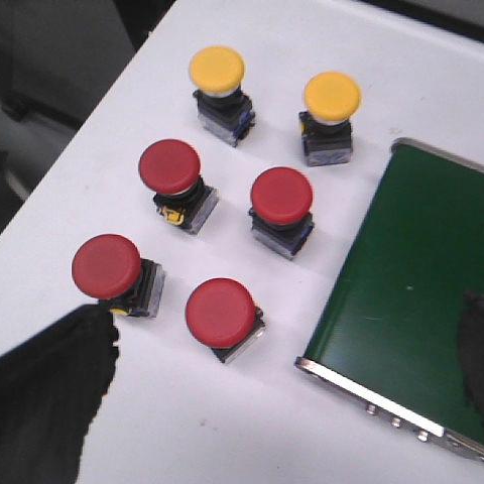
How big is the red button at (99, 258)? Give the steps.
Real size ≈ 3.8 cm
Opposite edges: (86, 241), (125, 290)
Size in the image = √((125 - 86)² + (290 - 241)²) = 63 px
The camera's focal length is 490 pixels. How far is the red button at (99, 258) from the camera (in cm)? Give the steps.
Distance = focal length · real size / size in the image = 490 · 3.8 / 63 = 29.6 cm
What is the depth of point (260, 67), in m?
0.425
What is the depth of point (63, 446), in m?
0.080
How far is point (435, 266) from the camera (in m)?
0.287
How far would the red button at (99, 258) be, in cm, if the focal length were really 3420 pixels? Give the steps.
Distance = focal length · real size / size in the image = 3420 · 3.8 / 63 = 206.3 cm
